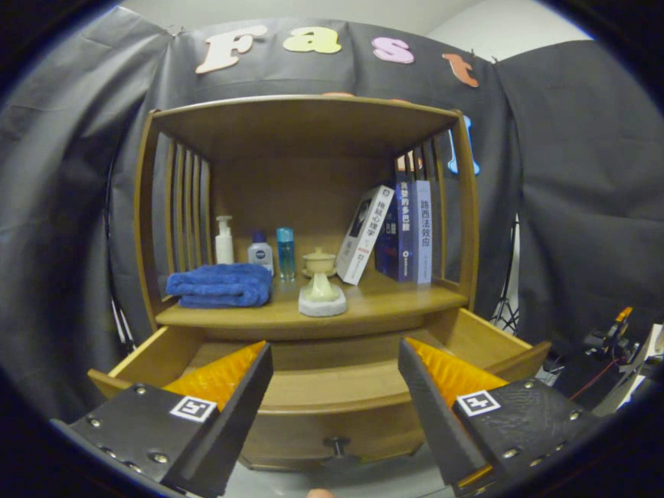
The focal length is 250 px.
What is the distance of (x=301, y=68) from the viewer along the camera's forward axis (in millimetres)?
635

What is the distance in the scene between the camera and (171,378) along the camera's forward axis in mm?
287

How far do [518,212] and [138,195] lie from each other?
1.375m

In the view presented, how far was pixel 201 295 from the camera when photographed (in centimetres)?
37.3

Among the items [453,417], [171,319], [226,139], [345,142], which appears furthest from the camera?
[345,142]

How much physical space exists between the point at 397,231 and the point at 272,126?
36.8 cm

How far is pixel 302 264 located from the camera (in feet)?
2.277

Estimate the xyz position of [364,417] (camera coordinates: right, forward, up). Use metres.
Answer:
(0.030, 0.187, -0.185)

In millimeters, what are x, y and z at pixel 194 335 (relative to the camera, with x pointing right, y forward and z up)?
(-275, 421, -198)

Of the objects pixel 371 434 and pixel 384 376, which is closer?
pixel 371 434

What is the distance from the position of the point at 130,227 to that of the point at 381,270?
77.1 centimetres

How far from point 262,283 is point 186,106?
14.74 inches

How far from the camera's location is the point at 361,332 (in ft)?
1.670

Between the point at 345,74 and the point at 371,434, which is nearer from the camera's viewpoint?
the point at 371,434

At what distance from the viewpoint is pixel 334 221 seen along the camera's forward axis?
0.702 meters

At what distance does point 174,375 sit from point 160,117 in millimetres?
494

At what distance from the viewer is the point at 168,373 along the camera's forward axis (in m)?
0.284

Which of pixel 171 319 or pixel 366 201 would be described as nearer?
pixel 171 319

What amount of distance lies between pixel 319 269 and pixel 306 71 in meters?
0.750

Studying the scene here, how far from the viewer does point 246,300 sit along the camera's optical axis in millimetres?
388

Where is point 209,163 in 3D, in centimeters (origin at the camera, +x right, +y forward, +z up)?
(-34.1, 60.0, 27.1)

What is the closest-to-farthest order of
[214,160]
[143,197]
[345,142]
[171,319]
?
1. [143,197]
2. [171,319]
3. [345,142]
4. [214,160]

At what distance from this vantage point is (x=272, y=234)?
2.233ft
